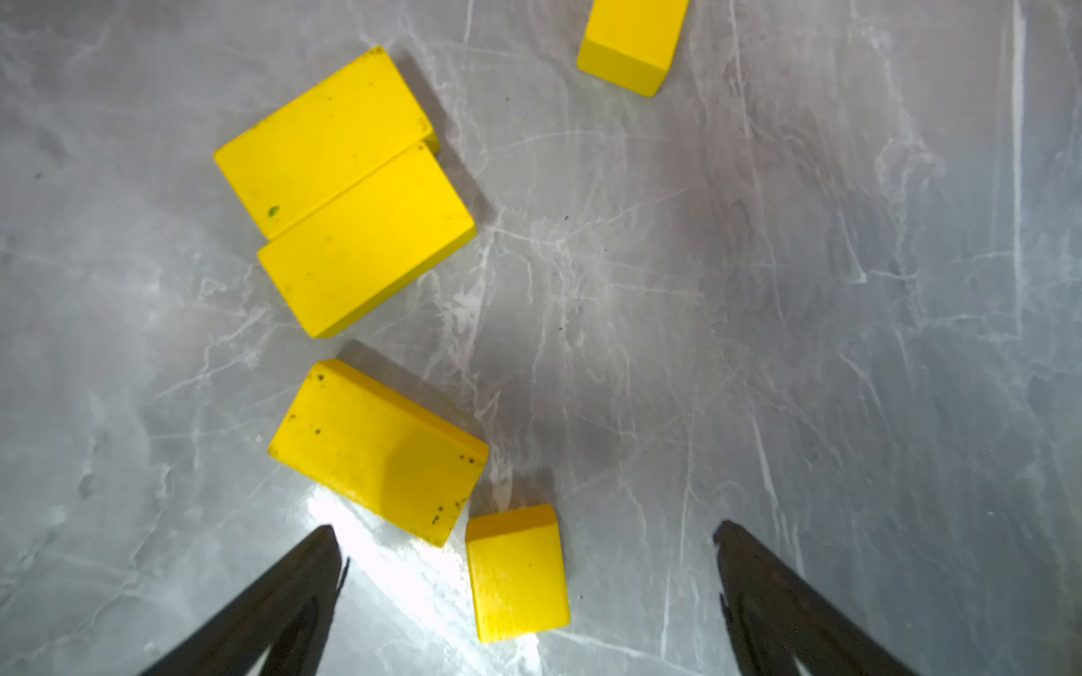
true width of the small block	3 centimetres
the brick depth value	12 centimetres
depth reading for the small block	12 centimetres
